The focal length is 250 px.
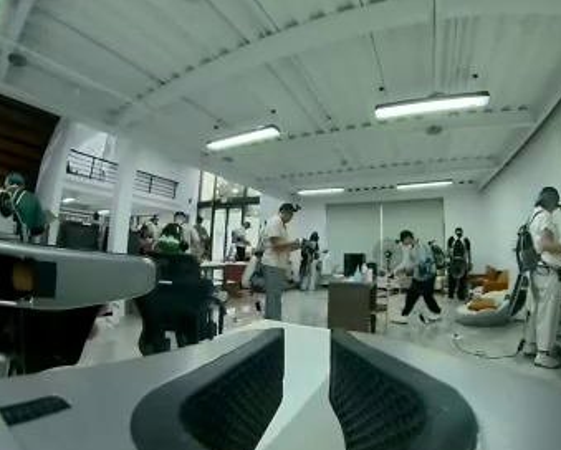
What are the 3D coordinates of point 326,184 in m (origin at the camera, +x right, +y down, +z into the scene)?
(0.909, -0.799, 4.816)

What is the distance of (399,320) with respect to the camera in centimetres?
347.1

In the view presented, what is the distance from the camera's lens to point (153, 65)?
2.214 meters

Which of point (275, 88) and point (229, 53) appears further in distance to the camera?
point (275, 88)

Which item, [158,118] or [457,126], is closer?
[457,126]

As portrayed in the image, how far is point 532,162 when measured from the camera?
2.604m

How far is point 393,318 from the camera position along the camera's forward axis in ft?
11.935

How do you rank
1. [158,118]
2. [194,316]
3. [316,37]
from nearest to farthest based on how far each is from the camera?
[194,316] → [316,37] → [158,118]

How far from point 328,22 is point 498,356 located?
11.255 ft

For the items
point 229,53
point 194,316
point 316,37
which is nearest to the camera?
point 194,316

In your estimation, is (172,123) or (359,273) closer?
(359,273)

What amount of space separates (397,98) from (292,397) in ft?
10.073

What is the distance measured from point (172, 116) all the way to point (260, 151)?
1.539 meters

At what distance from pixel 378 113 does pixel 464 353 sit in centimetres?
269.8

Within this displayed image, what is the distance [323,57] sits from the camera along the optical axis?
2060 mm

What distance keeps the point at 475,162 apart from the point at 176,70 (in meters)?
5.041

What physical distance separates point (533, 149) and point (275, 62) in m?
3.834

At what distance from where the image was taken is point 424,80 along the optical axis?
215.8 centimetres

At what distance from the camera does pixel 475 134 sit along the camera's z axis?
300.2 centimetres

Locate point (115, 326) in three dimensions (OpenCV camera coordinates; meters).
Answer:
(-2.068, 1.276, 2.770)

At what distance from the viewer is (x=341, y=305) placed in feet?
8.530

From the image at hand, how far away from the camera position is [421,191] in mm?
4471

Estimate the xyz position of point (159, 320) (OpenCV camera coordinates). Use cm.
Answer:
(-68.1, 53.6, 131.8)
